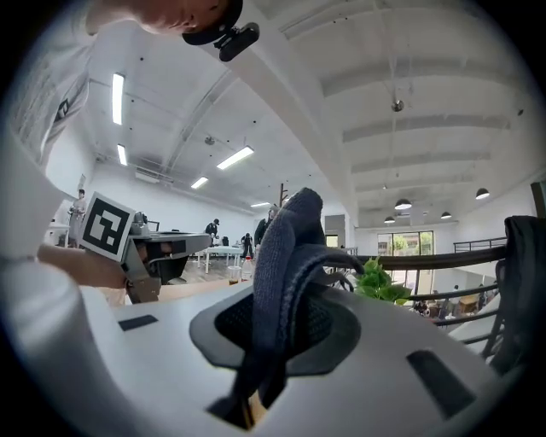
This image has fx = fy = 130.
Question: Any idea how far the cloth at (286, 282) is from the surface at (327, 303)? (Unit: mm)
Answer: 27

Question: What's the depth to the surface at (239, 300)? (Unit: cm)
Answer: 6.8

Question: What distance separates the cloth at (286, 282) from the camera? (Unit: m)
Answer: 0.075

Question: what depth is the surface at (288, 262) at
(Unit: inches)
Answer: 3.2

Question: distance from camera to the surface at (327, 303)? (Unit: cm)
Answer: 6.4

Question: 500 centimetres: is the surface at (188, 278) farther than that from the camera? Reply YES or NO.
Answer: NO

